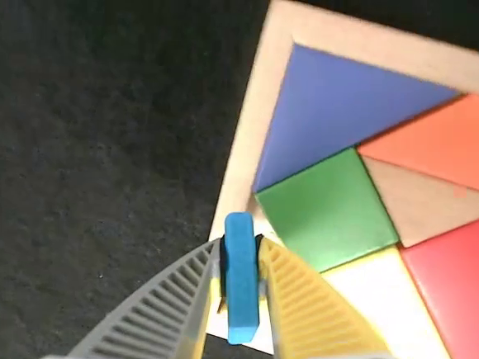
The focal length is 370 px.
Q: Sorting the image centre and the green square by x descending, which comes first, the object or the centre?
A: the object
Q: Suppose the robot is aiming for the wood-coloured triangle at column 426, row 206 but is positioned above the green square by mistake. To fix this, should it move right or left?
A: right
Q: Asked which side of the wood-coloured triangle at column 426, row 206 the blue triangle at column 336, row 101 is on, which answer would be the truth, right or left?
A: left
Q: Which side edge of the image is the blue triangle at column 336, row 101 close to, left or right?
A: right
